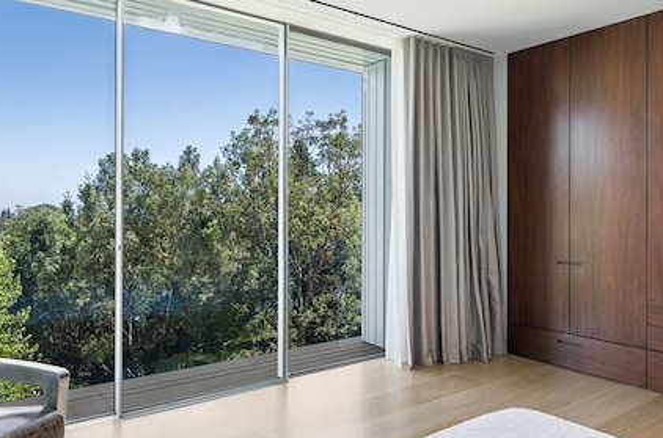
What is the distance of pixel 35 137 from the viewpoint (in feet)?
11.8

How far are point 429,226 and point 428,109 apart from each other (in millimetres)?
1025

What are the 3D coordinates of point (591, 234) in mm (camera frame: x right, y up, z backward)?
(2105, -132, -4383)

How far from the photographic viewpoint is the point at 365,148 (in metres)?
5.01

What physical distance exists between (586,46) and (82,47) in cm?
400

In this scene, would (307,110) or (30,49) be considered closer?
(30,49)

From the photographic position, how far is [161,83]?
12.4 ft

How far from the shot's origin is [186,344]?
383 cm

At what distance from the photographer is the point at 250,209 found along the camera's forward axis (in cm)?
414

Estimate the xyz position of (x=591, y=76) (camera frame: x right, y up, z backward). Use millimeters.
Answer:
(2088, 1154, -4382)

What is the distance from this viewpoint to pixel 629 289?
4158mm

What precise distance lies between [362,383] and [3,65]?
3.51 m

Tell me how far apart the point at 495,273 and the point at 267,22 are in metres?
2.99

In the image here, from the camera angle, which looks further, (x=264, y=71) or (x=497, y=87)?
(x=497, y=87)

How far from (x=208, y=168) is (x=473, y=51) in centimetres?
270

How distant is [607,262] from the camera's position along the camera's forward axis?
14.0 ft

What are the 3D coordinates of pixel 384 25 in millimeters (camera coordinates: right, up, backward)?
(411, 1552, -4228)

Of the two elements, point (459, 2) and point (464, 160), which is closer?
point (459, 2)

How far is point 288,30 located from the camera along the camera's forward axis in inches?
162

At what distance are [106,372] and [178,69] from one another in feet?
7.68

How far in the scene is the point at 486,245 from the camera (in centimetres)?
488
